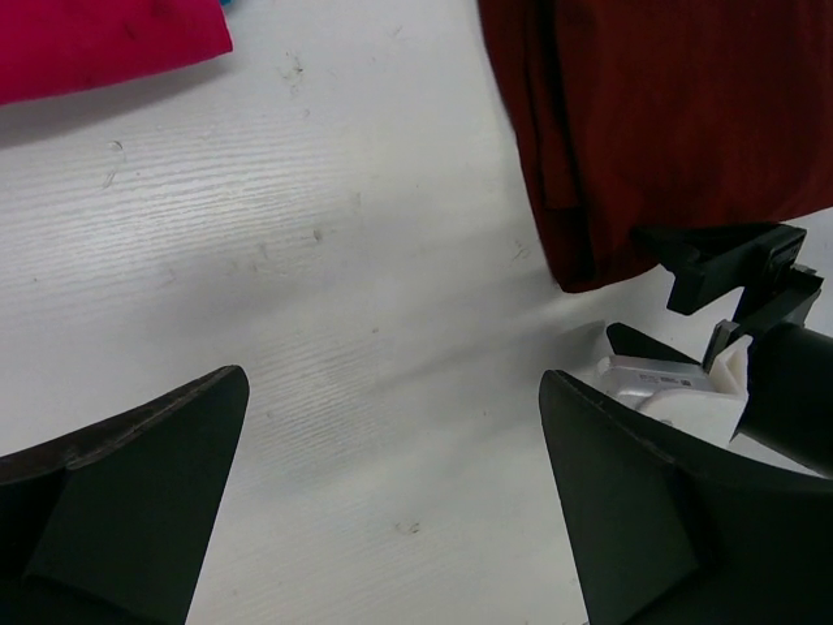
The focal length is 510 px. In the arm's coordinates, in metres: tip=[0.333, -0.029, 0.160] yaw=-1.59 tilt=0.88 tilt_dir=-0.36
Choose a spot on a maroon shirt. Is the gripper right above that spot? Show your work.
Maroon shirt: at (677, 117)
Going straight down, the gripper lands at: (304, 334)
Error right in the picture ≈ 0.231 m
Error up in the picture ≈ 0.135 m
Picture right, in the arm's axes = (cos(yaw), sin(yaw)) = (cos(-1.59), sin(-1.59)) = (-0.019, -1.000)
Picture up, in the arm's axes = (-sin(yaw), cos(yaw)) = (1.000, -0.019)
Move = error right × picture right + error up × picture up = 0.231 × (-0.019, -1.000) + 0.135 × (1.000, -0.019) = (0.131, -0.234) m
Goal = tip + move = (0.333, -0.029) + (0.131, -0.234) = (0.464, -0.263) m
Length of the move = √(0.131² + (-0.234)²) = 0.268 m
Lined up (within 0.02 m)? 0.268 ≥ 0.02, so no
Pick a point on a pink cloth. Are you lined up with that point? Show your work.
Pink cloth: at (104, 39)
Going straight down, the gripper lands at: (304, 334)
Error right in the picture ≈ -0.083 m
Error up in the picture ≈ 0.115 m
Picture right, in the arm's axes = (cos(yaw), sin(yaw)) = (cos(-1.59), sin(-1.59)) = (-0.019, -1.000)
Picture up, in the arm's axes = (-sin(yaw), cos(yaw)) = (1.000, -0.019)
Move = error right × picture right + error up × picture up = -0.083 × (-0.019, -1.000) + 0.115 × (1.000, -0.019) = (0.117, 0.081) m
Goal = tip + move = (0.333, -0.029) + (0.117, 0.081) = (0.450, 0.052) m
Length of the move = √(0.117² + 0.081²) = 0.142 m
Lined up (within 0.02 m)? 0.142 ≥ 0.02, so no
